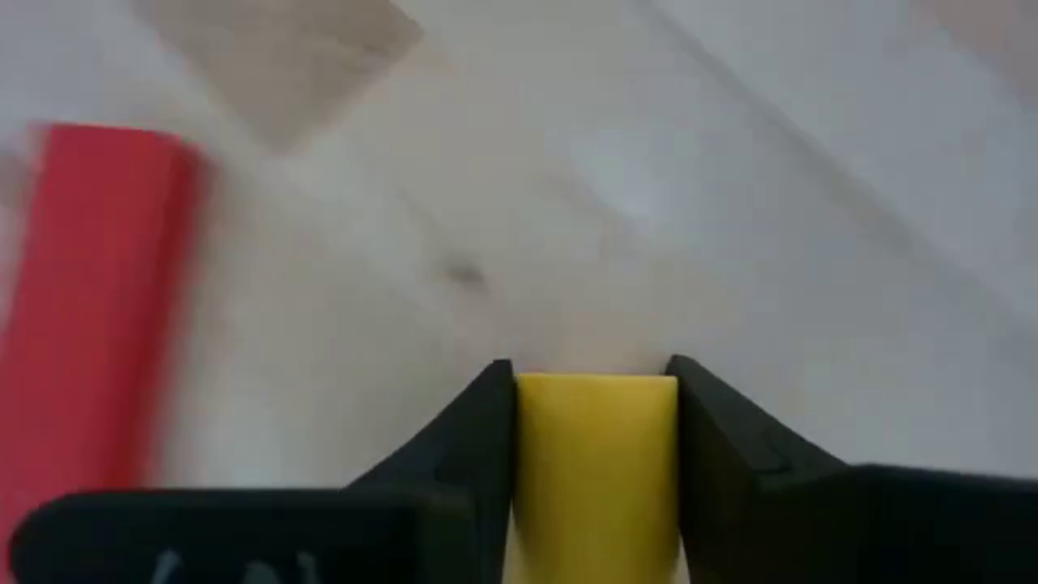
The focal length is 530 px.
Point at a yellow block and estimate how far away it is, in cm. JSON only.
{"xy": [592, 471], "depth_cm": 8.7}
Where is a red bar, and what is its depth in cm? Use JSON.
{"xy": [98, 309], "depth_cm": 9.9}
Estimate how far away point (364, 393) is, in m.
0.11
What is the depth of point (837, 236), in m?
0.12
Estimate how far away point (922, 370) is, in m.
0.11
